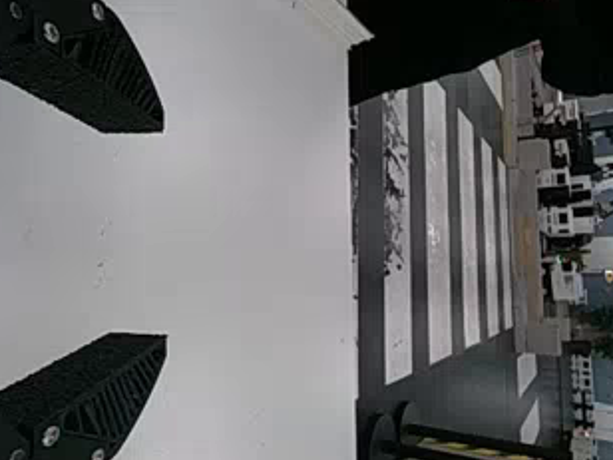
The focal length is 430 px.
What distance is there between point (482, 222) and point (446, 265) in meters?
1.45

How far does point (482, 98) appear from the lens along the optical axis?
5027 mm

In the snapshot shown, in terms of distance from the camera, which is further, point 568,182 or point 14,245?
point 568,182

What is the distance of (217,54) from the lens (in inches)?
17.43

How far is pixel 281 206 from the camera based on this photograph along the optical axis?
1.681ft

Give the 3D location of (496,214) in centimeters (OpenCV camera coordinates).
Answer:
(236.1, -19.8, 529.2)

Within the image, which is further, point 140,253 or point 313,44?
point 313,44

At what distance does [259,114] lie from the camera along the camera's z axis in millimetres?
491

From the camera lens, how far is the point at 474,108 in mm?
4671

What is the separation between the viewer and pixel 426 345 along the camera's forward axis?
3021 millimetres

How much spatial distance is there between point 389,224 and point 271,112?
7.096ft

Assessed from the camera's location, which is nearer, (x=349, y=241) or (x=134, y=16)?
(x=134, y=16)

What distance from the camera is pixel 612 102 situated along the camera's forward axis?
513.85 inches

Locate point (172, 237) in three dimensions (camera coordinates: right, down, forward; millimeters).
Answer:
(-118, 7, 384)

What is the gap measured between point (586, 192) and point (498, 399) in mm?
5739

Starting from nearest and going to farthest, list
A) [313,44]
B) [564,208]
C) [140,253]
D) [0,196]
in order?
[0,196], [140,253], [313,44], [564,208]

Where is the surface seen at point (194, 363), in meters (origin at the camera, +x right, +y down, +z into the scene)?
(-0.101, 0.121, 0.393)

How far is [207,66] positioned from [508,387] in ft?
19.39

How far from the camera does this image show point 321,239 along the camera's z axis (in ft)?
1.89

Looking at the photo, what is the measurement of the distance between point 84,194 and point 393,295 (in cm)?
239.4

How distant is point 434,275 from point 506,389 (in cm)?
293.7

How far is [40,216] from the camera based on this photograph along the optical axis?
0.973 ft

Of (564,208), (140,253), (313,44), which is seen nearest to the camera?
(140,253)
